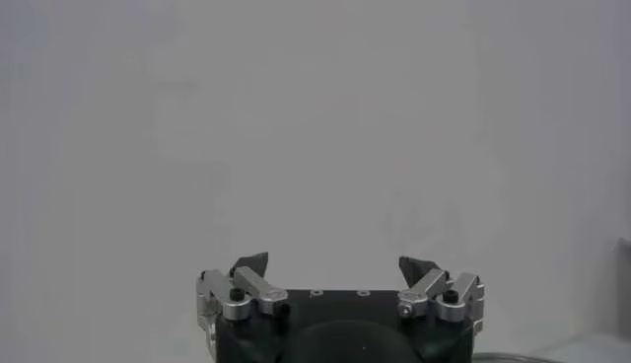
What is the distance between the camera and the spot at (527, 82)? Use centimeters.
Approximately 63.5 cm.
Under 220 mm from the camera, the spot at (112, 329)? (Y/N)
N
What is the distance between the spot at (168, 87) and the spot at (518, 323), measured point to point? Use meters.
Roughly 0.809 m.
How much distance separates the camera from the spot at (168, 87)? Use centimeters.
The spot at (168, 87) sits about 44.6 cm away.
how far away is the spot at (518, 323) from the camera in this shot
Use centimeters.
Maybe 69.1 cm.
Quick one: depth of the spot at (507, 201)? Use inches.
25.4 in from the camera.
